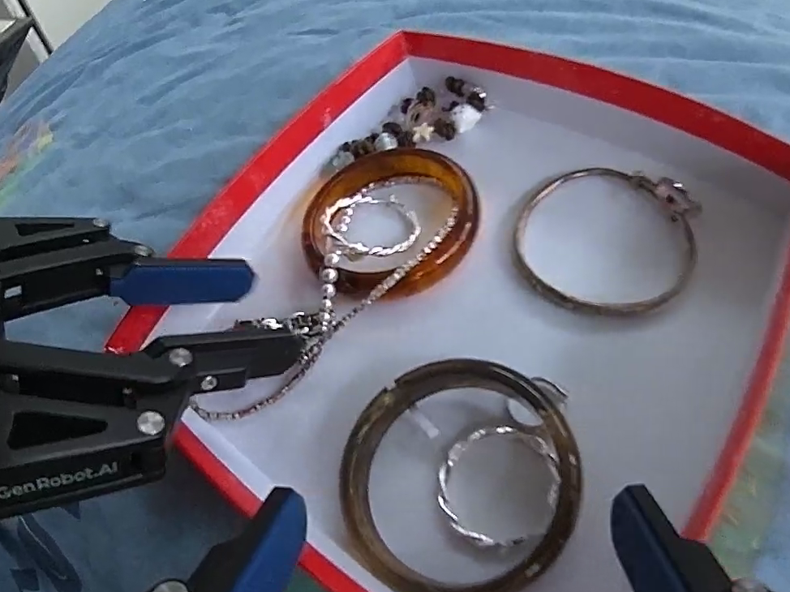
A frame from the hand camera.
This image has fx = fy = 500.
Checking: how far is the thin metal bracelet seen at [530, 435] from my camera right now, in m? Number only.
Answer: 0.155
